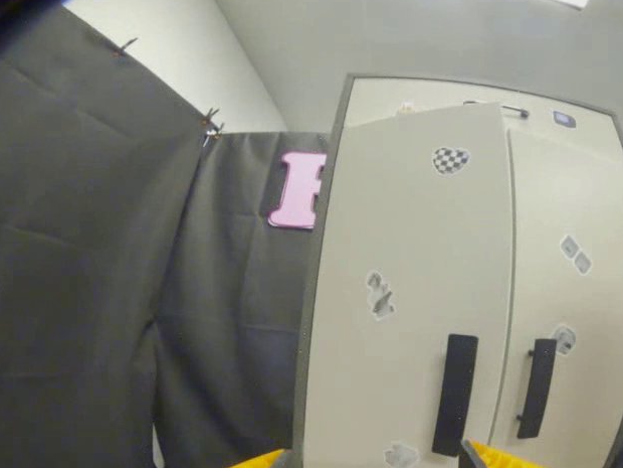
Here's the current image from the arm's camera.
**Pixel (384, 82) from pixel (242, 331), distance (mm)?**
770 millimeters.

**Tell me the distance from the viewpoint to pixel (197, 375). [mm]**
814 millimeters.

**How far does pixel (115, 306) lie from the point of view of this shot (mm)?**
741 millimeters.

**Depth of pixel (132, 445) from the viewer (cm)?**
62.2 centimeters.

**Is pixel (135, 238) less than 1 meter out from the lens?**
Yes.

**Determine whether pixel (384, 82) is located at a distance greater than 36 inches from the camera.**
No.

